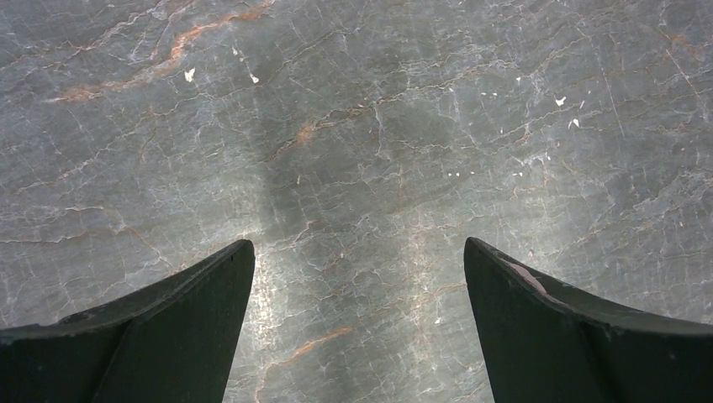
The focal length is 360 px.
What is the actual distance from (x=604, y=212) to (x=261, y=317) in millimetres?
330

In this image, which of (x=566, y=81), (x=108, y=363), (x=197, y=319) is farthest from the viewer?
(x=566, y=81)

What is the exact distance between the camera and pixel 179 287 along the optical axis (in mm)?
96

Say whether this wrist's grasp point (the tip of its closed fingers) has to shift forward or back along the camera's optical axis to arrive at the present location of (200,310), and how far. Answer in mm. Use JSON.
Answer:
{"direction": "back", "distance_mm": 49}

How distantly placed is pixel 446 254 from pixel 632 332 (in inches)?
10.36

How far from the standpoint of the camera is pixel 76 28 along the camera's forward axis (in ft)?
0.847

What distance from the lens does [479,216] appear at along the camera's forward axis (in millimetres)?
323

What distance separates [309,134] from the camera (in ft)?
0.959

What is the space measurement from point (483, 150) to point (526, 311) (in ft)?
0.805

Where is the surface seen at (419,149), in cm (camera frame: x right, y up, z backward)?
(4.9, 4.6, -30.9)

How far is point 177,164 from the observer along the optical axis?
278 millimetres

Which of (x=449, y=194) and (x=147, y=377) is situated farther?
(x=449, y=194)

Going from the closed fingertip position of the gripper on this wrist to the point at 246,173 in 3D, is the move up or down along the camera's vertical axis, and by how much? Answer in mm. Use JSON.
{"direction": "up", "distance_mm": 42}

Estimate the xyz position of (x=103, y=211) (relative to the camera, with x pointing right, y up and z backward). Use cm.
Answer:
(-19.5, -0.6, -27.2)

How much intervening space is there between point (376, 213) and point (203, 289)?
0.213 meters

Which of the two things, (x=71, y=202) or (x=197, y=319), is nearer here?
(x=197, y=319)

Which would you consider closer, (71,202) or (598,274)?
(71,202)

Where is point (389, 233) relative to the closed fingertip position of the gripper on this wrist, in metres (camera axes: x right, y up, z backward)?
(0.026, -0.008, -0.161)

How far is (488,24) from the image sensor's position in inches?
12.19

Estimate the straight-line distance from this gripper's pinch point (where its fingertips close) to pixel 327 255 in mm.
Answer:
158

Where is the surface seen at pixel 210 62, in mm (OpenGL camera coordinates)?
(-115, 107, -275)

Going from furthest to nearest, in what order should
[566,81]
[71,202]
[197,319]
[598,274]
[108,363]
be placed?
[598,274], [566,81], [71,202], [197,319], [108,363]

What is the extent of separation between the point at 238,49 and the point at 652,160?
1.285 ft

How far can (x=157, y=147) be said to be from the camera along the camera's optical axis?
274mm

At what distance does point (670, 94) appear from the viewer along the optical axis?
13.63 inches

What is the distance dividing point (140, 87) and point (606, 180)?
409 mm

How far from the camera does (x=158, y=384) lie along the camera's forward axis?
0.080 metres
